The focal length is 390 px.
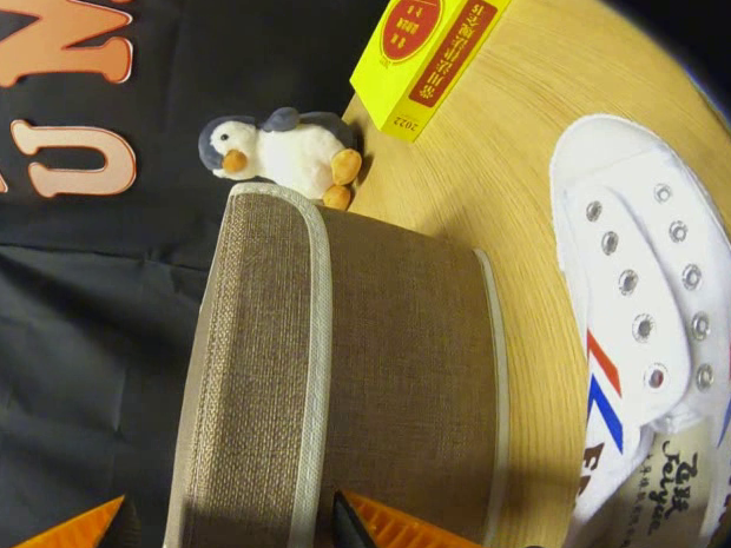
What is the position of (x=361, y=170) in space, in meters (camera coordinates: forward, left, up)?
(0.509, -0.003, 0.159)

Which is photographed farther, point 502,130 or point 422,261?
point 502,130

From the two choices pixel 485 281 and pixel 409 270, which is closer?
pixel 409 270

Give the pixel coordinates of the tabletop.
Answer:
[525, 116]

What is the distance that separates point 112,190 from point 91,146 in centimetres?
15.7

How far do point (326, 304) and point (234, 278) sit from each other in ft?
0.126

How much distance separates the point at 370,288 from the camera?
194 millimetres

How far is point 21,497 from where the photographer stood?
1.647ft

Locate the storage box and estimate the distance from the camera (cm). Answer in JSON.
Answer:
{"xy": [396, 398], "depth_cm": 17.1}

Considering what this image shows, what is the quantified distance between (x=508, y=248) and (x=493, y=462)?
15.0 cm

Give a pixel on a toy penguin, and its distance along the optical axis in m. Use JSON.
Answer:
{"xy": [288, 152], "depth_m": 0.466}

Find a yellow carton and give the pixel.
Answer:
(428,52)

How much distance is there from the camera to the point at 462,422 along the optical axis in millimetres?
186

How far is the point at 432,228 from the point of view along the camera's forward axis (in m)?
0.339

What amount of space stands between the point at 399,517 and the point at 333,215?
6.46 inches

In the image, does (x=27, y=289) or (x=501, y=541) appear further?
(x=27, y=289)

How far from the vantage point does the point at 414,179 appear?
38.3 centimetres

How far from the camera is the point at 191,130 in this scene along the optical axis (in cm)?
68.1

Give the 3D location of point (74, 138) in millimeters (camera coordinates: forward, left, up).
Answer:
(621, 574, 381)

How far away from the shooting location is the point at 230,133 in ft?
1.477

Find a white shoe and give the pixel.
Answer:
(646,291)

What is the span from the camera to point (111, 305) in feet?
2.981
